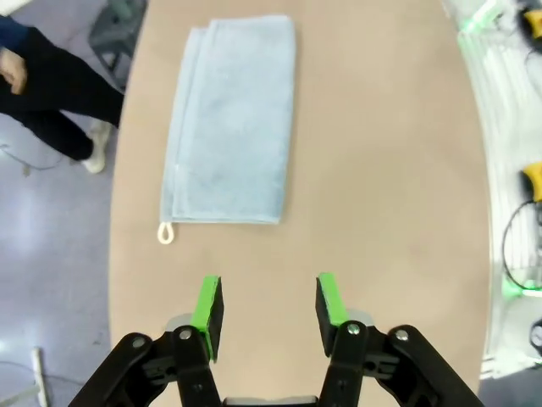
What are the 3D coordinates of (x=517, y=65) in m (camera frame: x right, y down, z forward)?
(0.669, -0.387, 0.564)

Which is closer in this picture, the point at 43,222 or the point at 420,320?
the point at 420,320

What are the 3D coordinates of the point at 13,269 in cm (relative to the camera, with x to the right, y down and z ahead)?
(-158.9, 37.0, 140.2)

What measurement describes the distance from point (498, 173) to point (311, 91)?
0.460 meters

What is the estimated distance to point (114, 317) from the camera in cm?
42.4

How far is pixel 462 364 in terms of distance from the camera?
1.222 ft

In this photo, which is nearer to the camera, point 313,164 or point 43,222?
point 313,164

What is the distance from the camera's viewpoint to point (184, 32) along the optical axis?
0.479 m

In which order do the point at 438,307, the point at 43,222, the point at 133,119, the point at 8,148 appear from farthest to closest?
the point at 8,148 > the point at 43,222 > the point at 133,119 > the point at 438,307

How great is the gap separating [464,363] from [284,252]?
1.125 ft

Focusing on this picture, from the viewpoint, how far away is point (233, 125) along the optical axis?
0.445 meters

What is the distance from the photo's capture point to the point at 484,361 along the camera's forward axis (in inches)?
19.47

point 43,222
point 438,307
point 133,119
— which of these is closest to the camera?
point 438,307

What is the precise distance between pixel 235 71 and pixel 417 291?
435 millimetres

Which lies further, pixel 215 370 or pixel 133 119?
pixel 133 119

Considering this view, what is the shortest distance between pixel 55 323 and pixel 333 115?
174.8 cm

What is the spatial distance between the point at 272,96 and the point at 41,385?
199.3cm

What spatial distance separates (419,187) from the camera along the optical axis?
415 millimetres

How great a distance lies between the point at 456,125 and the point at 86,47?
2.096m

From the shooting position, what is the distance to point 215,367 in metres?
0.403

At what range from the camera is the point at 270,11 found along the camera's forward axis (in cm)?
46.9

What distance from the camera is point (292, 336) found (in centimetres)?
40.2

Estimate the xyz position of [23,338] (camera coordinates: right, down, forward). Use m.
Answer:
(-1.531, 0.803, 1.340)
